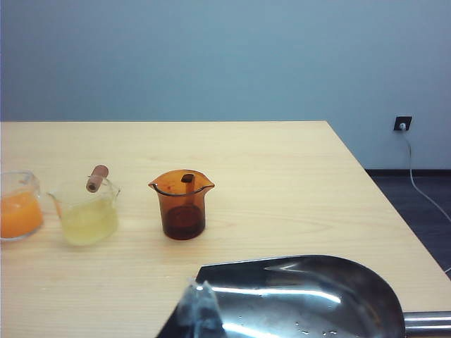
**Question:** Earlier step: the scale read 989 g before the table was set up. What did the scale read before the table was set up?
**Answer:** 989 g

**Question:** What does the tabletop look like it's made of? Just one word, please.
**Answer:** Wood

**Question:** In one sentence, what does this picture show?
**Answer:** A light tabletop holds a few small pouring cups and a shiny dark scoop-like object in front of a blue-grey wall.

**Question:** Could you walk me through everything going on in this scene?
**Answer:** Three small spouted cups stand on a pale wooden table, one with something orange in it, one with pale yellow contents and one made of amber-brown material. A shiny dark metal scoop-like object with a silver handle lies in the foreground, near a dark gripper tip. Behind the table is a plain blue-grey wall, with a black socket and a white cable to the right.

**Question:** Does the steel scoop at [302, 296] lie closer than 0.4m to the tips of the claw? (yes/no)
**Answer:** yes

